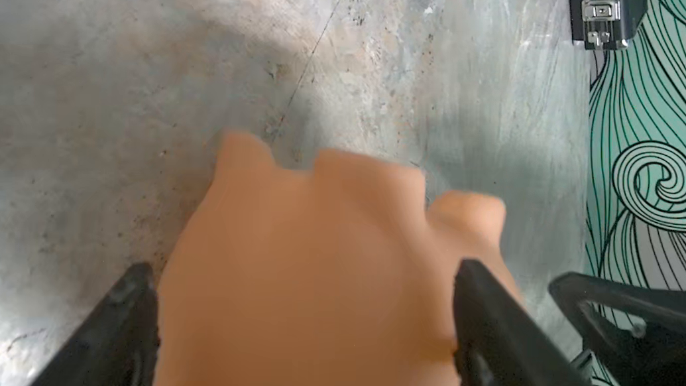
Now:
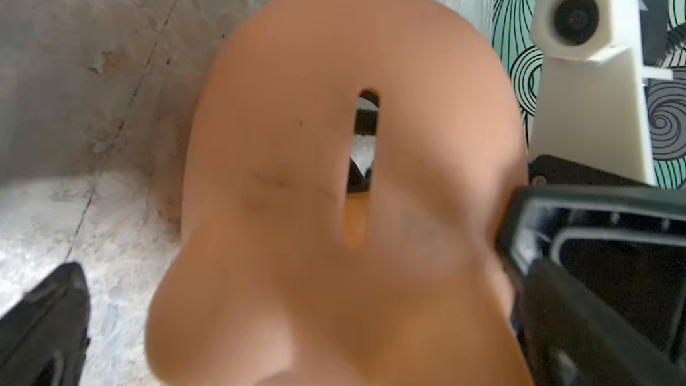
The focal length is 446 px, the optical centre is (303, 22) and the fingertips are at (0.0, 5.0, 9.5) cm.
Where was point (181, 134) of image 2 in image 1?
[318, 136]
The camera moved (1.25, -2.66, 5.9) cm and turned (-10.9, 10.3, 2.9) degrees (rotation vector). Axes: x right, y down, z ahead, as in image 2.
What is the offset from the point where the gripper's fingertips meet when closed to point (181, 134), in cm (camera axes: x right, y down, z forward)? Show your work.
In image 1: (318, 136)
Lens distortion: small
With the camera's turn undone = (318, 136) rotated by (10.9, -10.3, -2.9) degrees = (241, 50)
Parallax in y = 50 − 134 = -84 px
Pixels from centre = 50 − 22 = 28 px
Depth = (focal length × move down − pixels from centre × move ahead) / parallax = (446 × (-2.66) − 28 × 5.9) / (-84) = (-1186.36 − 165.2) / (-84) = -1351.56 / (-84) = 16.1 cm
Right of the camera ≈ -4.4 cm
Down from the camera ≈ 3.8 cm
Offset = (right, down, depth) − fingertips = (-4.4, 3.8, 16.1) − (0.0, 5.0, 9.5) = (-4.4, -1.2, 6.6) cm
Between the fingers? no
